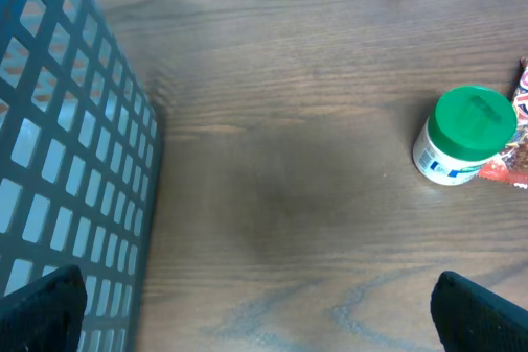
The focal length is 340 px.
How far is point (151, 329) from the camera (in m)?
0.336
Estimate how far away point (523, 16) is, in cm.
42.8
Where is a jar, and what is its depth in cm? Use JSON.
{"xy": [467, 132], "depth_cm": 28.6}
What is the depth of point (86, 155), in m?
0.241
